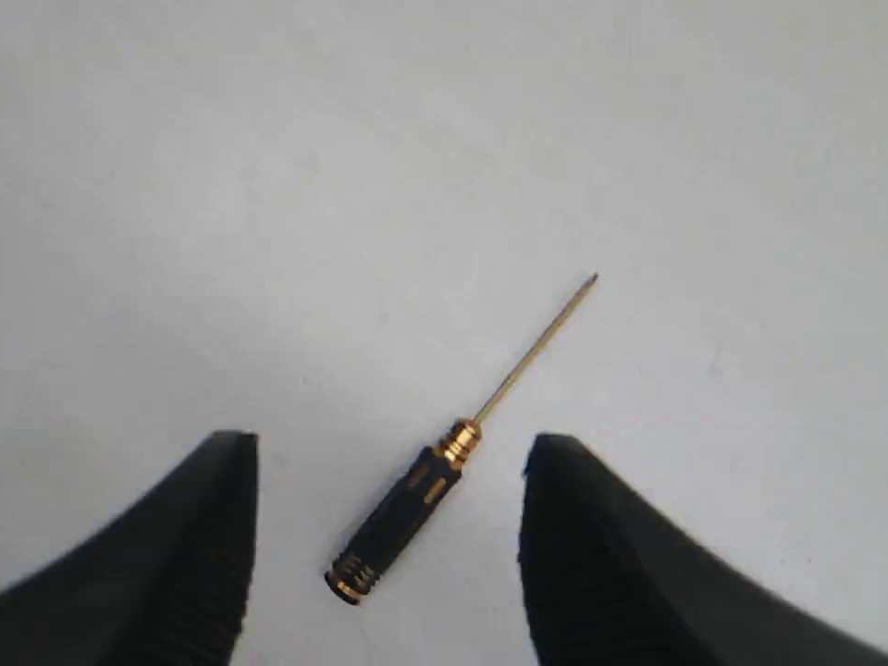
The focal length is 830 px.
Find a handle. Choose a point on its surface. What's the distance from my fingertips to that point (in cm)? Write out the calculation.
Where the fingertips would meet: pixel (390, 494), depth ≈ 12.1 cm
Handle: pixel (401, 518), depth ≈ 33.7 cm
Ahead = object depth - fingertip depth = 33.7 - 12.1 = 21.6 cm
Right of the fingertips ≈ 0.9 cm
Down from the fingertips ≈ 5.7 cm
Total distance = sqrt(ahead^2 + right^2 + down^2) = sqrt(21.6^2 + 0.9^2 + 5.7^2) = 22.4 cm
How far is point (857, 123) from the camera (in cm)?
36.9
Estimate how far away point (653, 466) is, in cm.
34.7
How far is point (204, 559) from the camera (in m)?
0.091
